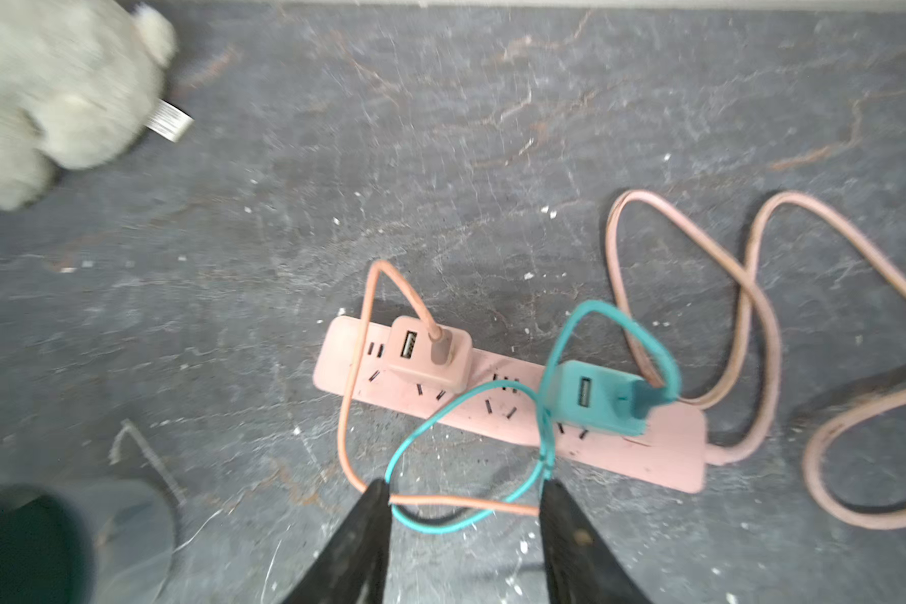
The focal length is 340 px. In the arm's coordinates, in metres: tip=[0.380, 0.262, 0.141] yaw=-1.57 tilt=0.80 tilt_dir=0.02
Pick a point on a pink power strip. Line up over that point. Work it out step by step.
Pink power strip: at (663, 456)
Where the gripper would land: (476, 457)
Gap right in the picture ≈ 0.105 m
Gap up in the picture ≈ 0.004 m
Picture right, in the arm's axes = (cos(yaw), sin(yaw)) = (cos(-1.57), sin(-1.57)) = (0.001, -1.000)
Picture up, in the arm's axes = (-sin(yaw), cos(yaw)) = (1.000, 0.001)
Move = gap right × picture right + gap up × picture up = 0.105 × (0.001, -1.000) + 0.004 × (1.000, 0.001) = (0.004, -0.105) m
Target = tip + move = (0.380, 0.262) + (0.004, -0.105) = (0.384, 0.157) m
Length of the move = √(0.004² + (-0.105)²) = 0.105 m
Lined up already (within 0.02 m)? 0.105 ≥ 0.02, so no
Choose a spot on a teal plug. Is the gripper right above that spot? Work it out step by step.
Teal plug: at (602, 399)
Where the gripper would land: (476, 457)
Gap right in the picture ≈ 0.058 m
Gap up in the picture ≈ 0.029 m
Picture right, in the arm's axes = (cos(yaw), sin(yaw)) = (cos(-1.57), sin(-1.57)) = (0.001, -1.000)
Picture up, in the arm's axes = (-sin(yaw), cos(yaw)) = (1.000, 0.001)
Move = gap right × picture right + gap up × picture up = 0.058 × (0.001, -1.000) + 0.029 × (1.000, 0.001) = (0.029, -0.058) m
Target = tip + move = (0.380, 0.262) + (0.029, -0.058) = (0.409, 0.204) m
Length of the move = √(0.029² + (-0.058)²) = 0.065 m
Lined up (within 0.02 m)? 0.065 ≥ 0.02, so no
